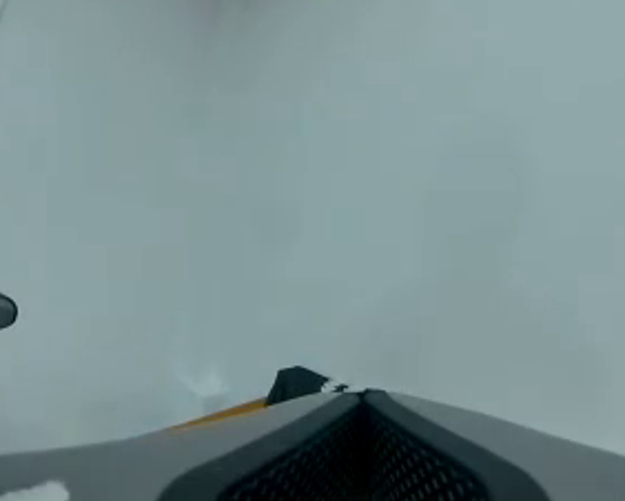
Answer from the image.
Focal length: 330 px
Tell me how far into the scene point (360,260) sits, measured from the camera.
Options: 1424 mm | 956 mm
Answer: 956 mm
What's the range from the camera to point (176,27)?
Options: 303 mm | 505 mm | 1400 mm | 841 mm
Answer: 1400 mm
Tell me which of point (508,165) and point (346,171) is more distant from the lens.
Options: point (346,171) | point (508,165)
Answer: point (346,171)
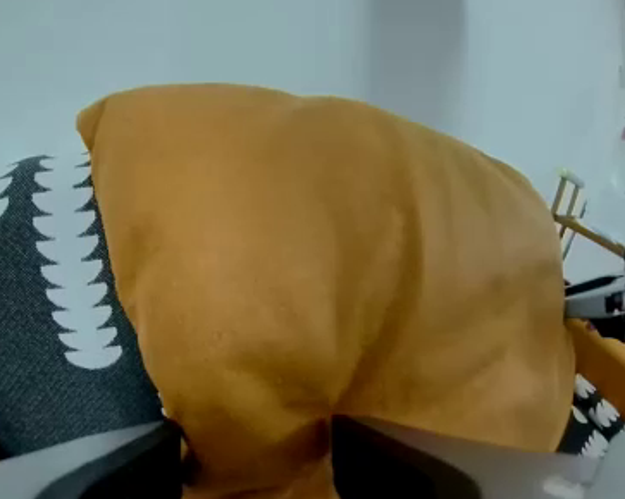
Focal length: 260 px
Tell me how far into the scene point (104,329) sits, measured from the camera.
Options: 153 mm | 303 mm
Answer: 153 mm
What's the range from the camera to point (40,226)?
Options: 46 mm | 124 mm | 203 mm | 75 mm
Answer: 124 mm
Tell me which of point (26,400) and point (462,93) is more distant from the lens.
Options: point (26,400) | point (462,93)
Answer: point (462,93)
